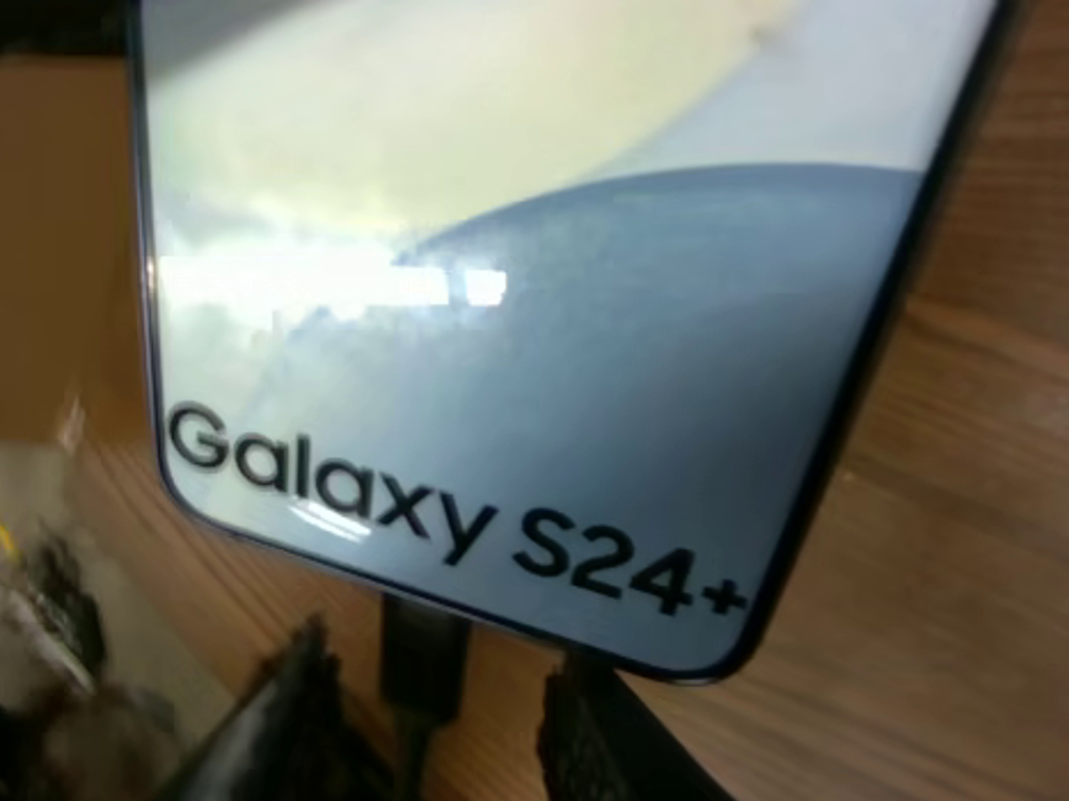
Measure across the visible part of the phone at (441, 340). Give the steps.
Real size ~ 7.6 cm
Edge pixels: (147, 340), (877, 340)
Size in the image = 877 - 147 = 730 px
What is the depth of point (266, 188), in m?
0.075
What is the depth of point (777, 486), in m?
0.071
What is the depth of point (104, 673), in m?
2.358
